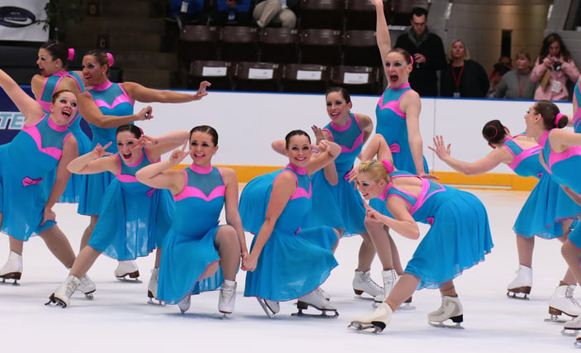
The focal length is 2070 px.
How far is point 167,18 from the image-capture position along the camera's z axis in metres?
27.8

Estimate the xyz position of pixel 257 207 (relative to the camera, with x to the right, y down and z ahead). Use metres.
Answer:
(-0.19, 0.17, 11.63)

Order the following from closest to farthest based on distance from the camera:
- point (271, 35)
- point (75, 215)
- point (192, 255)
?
point (192, 255) → point (75, 215) → point (271, 35)

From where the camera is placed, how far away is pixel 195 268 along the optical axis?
10.5 m

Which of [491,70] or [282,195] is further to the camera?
[491,70]

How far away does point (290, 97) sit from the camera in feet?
74.7

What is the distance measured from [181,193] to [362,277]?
73.7 inches

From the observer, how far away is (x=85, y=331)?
391 inches

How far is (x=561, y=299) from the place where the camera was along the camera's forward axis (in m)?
11.0

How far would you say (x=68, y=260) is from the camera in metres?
12.5

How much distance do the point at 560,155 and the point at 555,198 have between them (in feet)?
6.65

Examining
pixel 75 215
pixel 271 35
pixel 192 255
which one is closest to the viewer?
pixel 192 255

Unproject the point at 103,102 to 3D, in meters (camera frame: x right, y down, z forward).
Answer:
(-1.14, -0.45, 12.67)

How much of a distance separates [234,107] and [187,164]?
1183 mm

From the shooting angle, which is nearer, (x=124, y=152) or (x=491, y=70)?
(x=124, y=152)

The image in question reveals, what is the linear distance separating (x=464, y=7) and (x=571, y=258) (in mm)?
18592

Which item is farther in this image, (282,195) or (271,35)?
(271,35)

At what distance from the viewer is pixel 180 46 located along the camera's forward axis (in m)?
26.6

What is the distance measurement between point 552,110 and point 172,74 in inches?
710

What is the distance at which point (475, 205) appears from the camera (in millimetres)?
10470

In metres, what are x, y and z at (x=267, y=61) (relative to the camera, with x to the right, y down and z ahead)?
(-0.29, -1.46, 26.47)

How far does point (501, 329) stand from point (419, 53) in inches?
492

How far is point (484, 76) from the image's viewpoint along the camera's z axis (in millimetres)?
23237
